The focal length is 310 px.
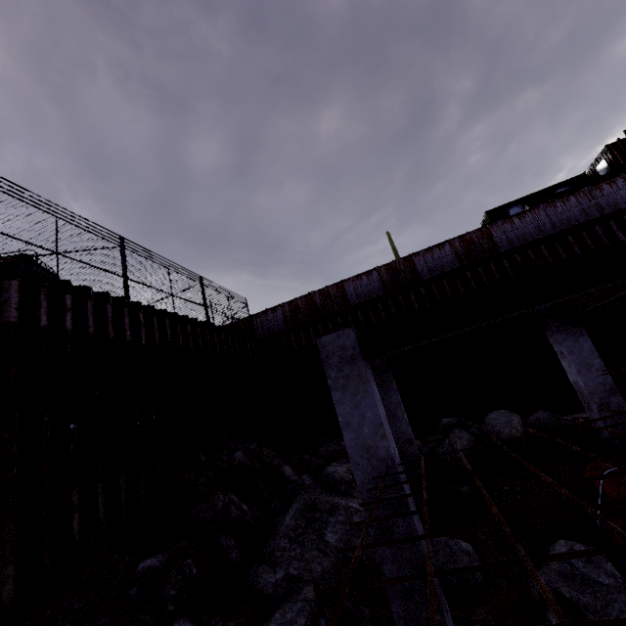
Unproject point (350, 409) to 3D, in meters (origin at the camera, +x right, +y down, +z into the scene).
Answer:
(0.55, 1.40, 4.56)

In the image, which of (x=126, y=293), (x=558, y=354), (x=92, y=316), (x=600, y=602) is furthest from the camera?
(x=126, y=293)

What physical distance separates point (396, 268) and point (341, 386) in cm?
1363

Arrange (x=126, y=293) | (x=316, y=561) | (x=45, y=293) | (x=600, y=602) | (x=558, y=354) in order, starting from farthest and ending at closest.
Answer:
(x=126, y=293) → (x=558, y=354) → (x=45, y=293) → (x=316, y=561) → (x=600, y=602)

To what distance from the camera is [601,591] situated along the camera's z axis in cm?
426

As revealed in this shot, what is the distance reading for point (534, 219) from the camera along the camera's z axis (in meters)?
15.5

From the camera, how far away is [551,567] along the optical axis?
479 centimetres

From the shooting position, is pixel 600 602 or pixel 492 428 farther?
pixel 492 428

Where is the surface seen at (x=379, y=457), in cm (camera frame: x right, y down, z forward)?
(91, 199, 431)

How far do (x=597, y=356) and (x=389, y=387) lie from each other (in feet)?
16.9

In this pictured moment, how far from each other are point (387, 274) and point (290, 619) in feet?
49.2

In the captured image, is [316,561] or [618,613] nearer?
[618,613]

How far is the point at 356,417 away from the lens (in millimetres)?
4512

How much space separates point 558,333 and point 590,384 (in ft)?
4.59

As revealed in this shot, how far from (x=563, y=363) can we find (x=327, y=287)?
11.8 metres

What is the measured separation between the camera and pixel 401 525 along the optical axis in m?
4.05

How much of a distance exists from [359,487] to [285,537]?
3328 millimetres

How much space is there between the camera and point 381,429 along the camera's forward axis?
437 cm

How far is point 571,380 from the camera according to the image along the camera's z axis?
8.31m

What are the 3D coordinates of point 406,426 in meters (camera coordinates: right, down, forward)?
(2.64, 3.22, 8.84)

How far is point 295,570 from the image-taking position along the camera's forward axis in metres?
5.75

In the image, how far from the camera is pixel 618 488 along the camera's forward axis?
219 inches

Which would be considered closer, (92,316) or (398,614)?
(398,614)
